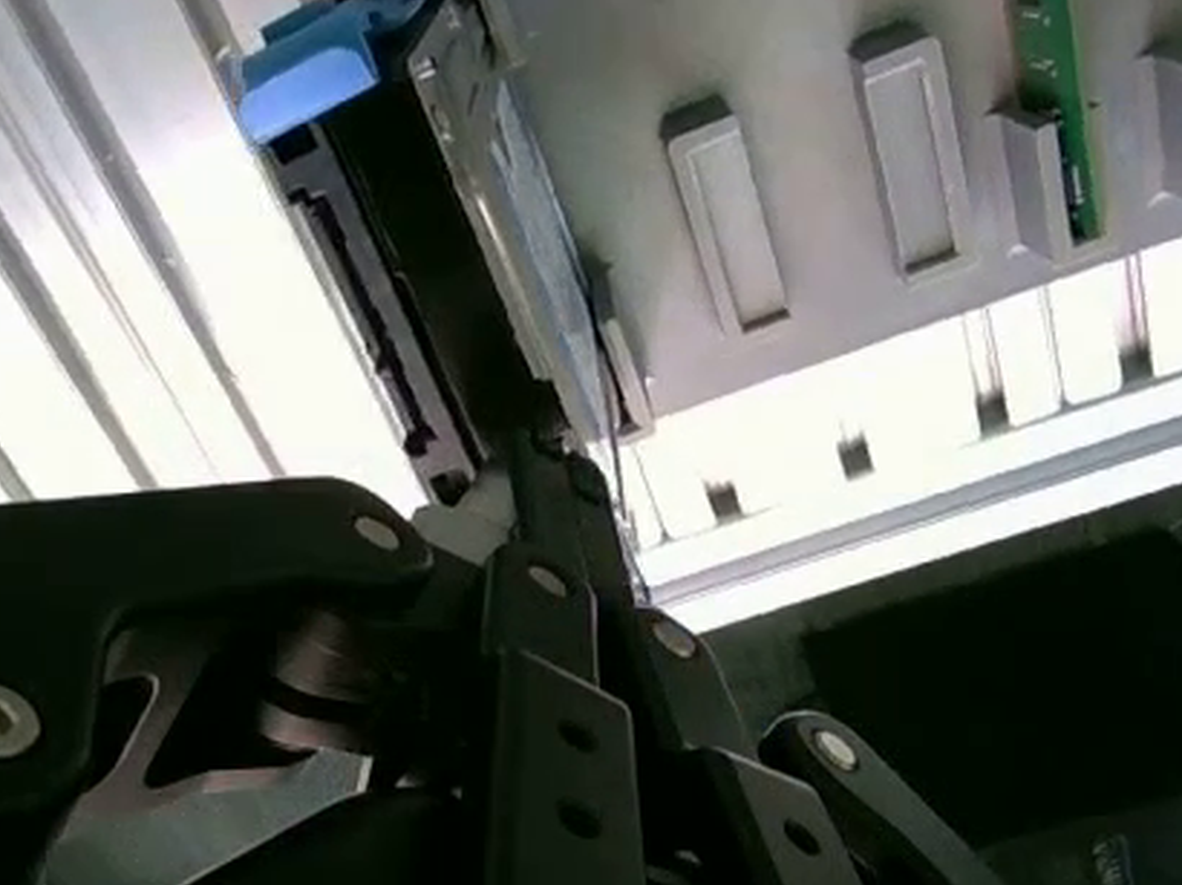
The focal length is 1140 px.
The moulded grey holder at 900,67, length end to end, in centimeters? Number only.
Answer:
5.9
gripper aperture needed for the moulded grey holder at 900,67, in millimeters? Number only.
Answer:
20
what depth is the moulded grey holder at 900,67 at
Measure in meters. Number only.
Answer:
0.263
